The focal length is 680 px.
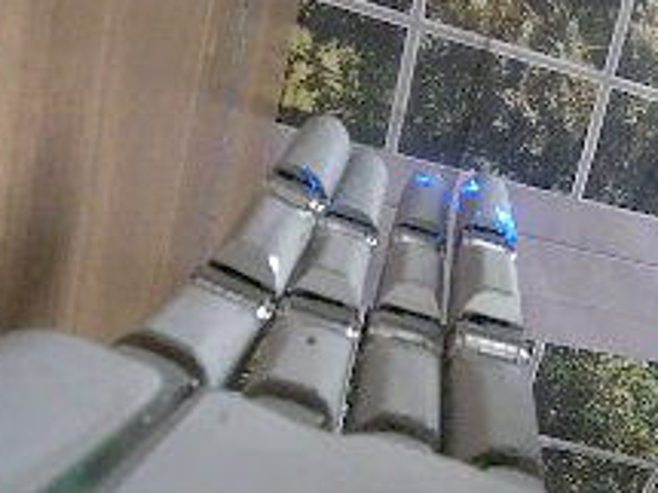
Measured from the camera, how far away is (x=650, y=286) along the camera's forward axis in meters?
0.699

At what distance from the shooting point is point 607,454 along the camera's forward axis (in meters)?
0.754

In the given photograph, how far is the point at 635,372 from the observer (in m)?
0.721

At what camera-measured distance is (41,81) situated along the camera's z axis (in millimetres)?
180

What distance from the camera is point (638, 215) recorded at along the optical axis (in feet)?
2.228

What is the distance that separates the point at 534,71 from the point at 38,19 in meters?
0.559

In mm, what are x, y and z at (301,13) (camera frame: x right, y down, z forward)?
(-17, -194, 654)

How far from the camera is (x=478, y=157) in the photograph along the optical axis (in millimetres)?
675

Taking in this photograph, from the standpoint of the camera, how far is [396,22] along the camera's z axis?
65.0 centimetres

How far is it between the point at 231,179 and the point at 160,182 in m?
0.181

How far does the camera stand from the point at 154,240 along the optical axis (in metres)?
0.318

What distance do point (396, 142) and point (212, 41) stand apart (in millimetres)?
359

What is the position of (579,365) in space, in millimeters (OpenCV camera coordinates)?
(281, 124, 720)

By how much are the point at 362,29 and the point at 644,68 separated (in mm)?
281

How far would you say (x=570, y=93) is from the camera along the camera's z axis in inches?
25.73

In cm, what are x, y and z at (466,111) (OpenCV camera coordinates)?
(13.8, -12.2, 66.5)
